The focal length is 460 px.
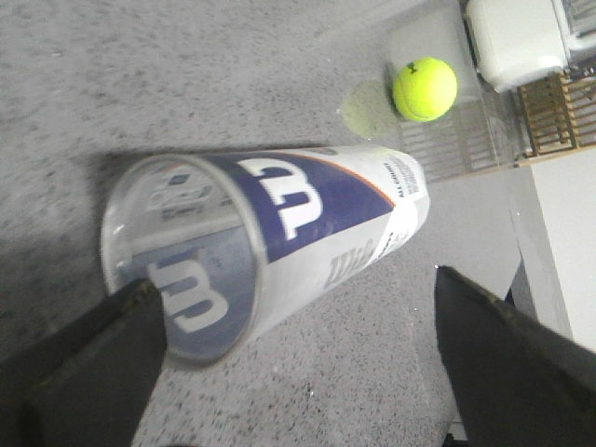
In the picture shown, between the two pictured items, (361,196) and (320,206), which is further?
(361,196)

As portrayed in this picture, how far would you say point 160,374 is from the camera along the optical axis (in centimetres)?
10.7

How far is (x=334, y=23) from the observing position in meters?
0.371

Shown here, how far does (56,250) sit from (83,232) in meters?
0.011

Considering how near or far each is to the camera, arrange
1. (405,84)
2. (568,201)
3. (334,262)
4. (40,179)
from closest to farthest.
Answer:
(40,179)
(334,262)
(405,84)
(568,201)

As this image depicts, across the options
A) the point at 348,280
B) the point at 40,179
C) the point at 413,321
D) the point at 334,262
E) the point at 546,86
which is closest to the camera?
the point at 40,179

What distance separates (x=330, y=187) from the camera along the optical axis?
0.604 feet

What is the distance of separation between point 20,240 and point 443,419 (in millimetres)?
398

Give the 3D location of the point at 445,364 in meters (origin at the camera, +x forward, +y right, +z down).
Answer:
(0.111, 0.035, 0.038)

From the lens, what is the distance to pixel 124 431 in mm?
89

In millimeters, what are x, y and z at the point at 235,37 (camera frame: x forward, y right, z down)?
(255, -35, -92)

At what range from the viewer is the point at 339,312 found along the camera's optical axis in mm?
299

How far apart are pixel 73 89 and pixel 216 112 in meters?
0.076

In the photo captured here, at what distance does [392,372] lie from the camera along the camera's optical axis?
1.151 feet

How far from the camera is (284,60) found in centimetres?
29.5

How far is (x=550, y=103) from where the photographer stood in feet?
3.890

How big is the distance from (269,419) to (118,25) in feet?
0.625

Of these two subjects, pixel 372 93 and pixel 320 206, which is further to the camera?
pixel 372 93

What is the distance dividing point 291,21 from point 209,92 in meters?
0.112

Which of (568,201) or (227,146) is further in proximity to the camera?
(568,201)

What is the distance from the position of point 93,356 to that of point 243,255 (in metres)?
0.094

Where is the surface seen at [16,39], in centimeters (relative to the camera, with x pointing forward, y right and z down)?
(15.3, -9.3, -5.4)

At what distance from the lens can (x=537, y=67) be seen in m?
0.895
